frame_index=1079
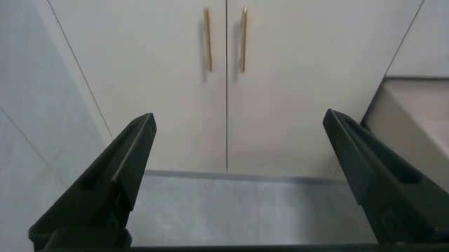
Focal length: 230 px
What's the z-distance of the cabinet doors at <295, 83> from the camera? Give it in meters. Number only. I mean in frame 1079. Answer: 0.598
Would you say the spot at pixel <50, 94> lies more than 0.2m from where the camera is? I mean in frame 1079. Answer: Yes
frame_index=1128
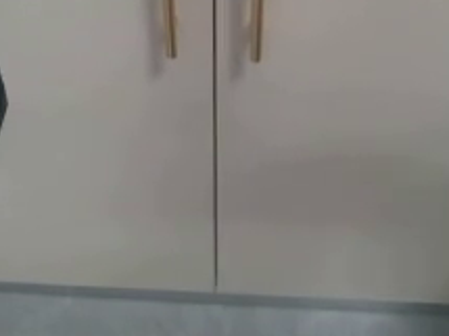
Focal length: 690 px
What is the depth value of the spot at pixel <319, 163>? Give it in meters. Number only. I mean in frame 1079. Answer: 0.807
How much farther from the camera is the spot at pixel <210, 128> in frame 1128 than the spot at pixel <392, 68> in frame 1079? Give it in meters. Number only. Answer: 0.197
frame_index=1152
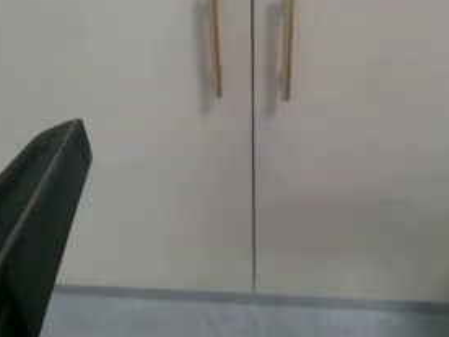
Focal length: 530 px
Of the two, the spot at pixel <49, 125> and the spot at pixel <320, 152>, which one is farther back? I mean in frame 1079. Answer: spot at pixel <320, 152>
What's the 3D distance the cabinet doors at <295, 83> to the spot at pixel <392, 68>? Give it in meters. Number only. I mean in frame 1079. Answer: 0.233
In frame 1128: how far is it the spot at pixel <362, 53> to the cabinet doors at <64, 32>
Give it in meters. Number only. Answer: 0.294
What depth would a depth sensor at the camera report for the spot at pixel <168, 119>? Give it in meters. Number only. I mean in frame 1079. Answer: 0.712
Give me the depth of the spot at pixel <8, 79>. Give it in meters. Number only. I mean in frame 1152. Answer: 0.668
